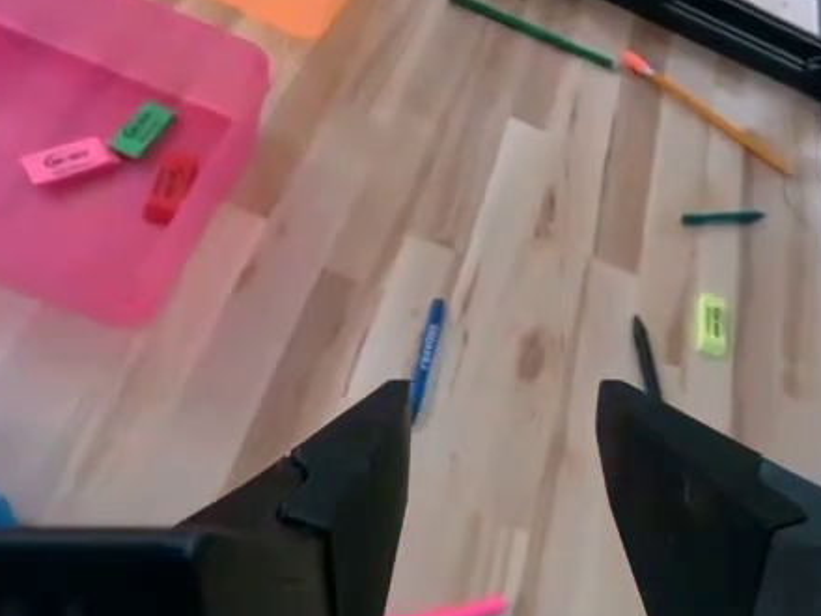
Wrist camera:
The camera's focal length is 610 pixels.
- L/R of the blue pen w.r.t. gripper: left
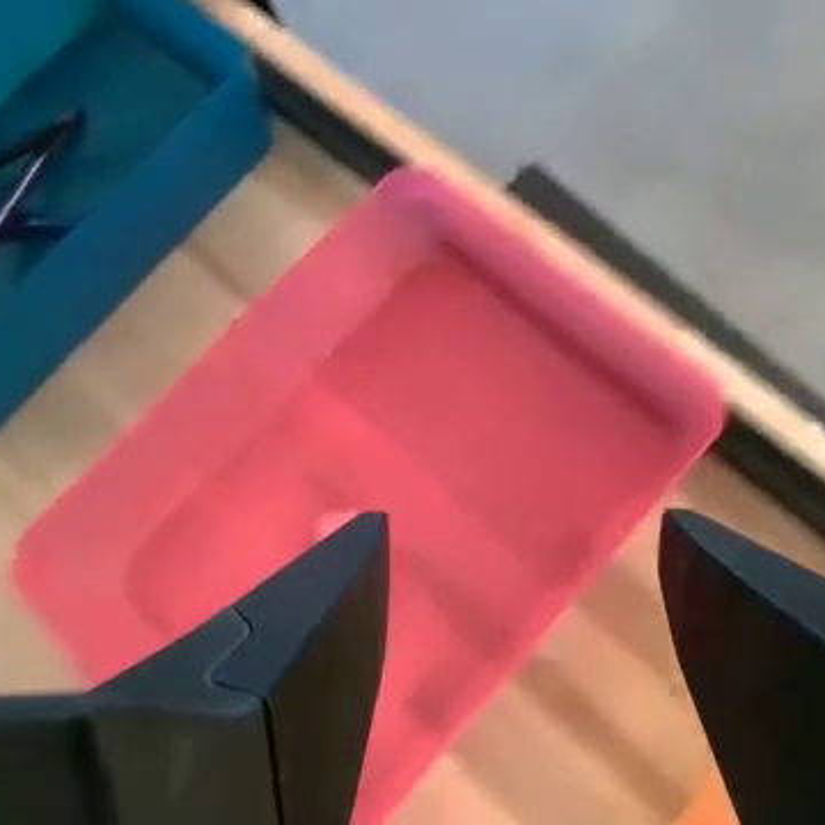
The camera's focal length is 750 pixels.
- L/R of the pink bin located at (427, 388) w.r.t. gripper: left
